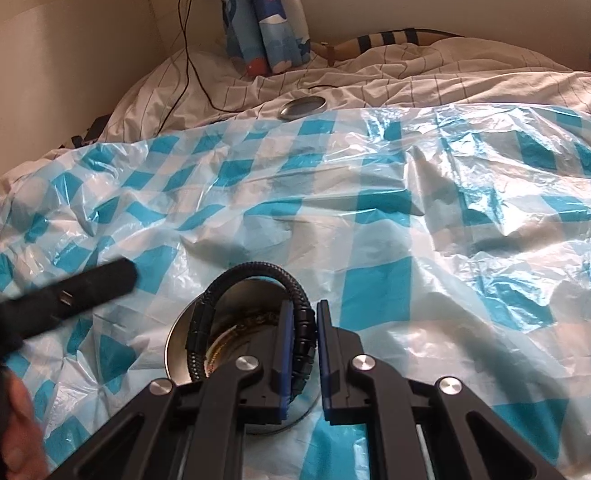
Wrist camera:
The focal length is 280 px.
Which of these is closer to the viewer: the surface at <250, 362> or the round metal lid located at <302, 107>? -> surface at <250, 362>
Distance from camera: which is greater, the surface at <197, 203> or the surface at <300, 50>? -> surface at <300, 50>
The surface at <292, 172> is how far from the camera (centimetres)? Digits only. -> 35.6
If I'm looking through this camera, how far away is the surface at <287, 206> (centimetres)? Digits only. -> 28.9
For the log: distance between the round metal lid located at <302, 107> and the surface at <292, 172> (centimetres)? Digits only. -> 26.4
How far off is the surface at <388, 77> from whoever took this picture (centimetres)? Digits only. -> 53.0
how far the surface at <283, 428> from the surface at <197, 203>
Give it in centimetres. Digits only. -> 32.1
